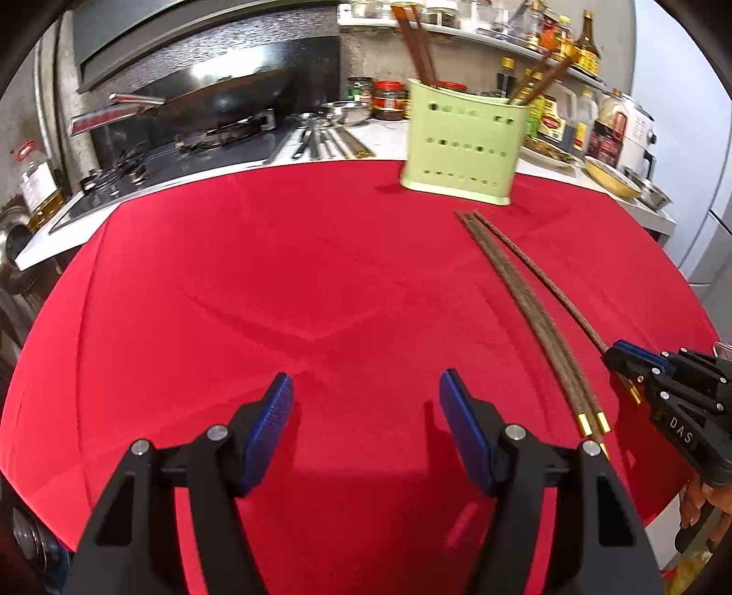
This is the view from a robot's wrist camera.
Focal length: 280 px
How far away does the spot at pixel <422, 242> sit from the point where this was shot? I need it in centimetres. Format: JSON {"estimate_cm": 24.7}
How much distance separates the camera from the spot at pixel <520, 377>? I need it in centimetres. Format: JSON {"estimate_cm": 15.8}
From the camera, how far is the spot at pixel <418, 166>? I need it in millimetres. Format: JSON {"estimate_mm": 300}
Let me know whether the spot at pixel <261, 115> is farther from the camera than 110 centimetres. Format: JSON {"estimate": false}
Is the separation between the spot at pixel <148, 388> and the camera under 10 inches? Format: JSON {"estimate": true}
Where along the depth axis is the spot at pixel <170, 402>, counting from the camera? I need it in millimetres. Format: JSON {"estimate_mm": 142}
